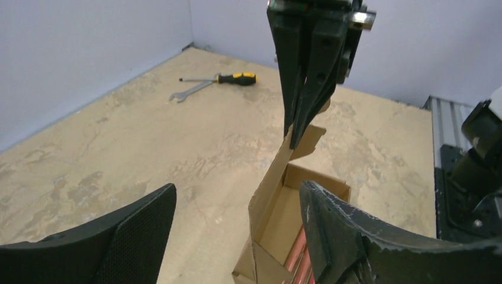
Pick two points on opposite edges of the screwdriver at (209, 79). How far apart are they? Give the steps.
Physical size: about 20.1 cm
Edges: (179, 79), (256, 79)
Size in the image = 256 - 179 = 77 px
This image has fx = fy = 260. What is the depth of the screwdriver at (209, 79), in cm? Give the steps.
Distance from the camera = focal length * physical size / size in the image = 260 * 20.1 / 77 = 67.9 cm
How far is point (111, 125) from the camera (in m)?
0.520
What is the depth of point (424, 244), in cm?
6.5
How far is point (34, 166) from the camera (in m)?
0.432
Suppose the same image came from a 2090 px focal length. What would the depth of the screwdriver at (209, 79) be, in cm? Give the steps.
Distance from the camera = focal length * physical size / size in the image = 2090 * 20.1 / 77 = 545.6 cm
